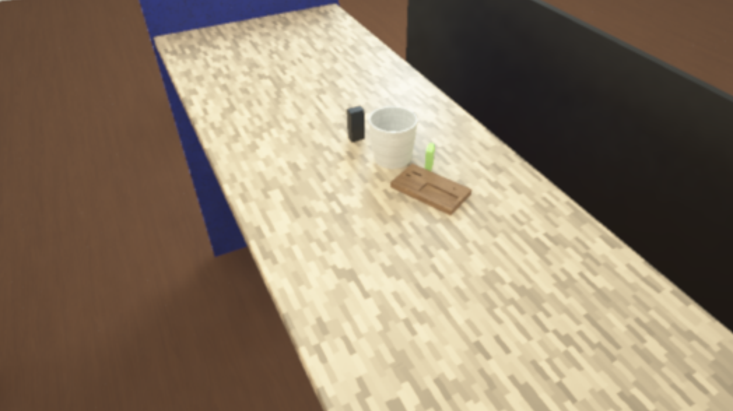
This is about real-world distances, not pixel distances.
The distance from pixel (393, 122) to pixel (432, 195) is 8 inches.
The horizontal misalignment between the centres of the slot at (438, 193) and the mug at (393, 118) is 6 inches.
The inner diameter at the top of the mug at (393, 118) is 4 inches.
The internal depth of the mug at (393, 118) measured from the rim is 4 inches.
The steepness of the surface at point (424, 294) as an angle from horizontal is 0 deg.
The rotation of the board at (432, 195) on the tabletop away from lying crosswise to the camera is 38 deg.
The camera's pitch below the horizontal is 42 deg.
